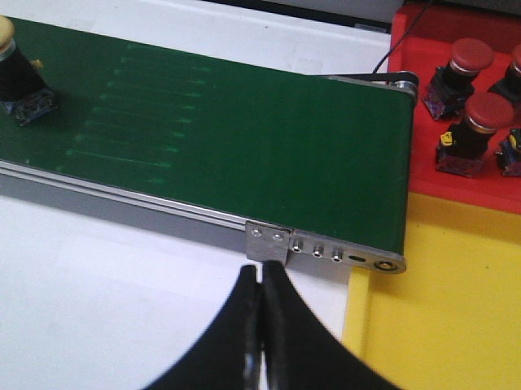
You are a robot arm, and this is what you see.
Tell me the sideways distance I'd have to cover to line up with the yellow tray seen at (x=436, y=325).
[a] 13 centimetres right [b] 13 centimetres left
a
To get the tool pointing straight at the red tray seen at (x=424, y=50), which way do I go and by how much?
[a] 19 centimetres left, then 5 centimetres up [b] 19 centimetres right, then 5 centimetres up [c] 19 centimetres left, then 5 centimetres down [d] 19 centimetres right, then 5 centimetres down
b
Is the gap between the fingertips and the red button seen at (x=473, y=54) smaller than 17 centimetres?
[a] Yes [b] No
b
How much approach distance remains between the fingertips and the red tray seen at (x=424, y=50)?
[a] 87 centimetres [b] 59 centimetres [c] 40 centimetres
c
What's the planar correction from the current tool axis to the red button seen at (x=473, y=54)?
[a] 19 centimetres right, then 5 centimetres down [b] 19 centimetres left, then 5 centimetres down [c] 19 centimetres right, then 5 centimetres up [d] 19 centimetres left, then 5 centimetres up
c
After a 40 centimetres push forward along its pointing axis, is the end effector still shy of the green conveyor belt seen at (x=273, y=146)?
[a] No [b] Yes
a
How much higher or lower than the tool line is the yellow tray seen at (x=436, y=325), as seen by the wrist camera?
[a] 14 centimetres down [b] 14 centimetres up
a
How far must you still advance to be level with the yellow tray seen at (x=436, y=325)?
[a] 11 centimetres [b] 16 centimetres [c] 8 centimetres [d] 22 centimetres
b
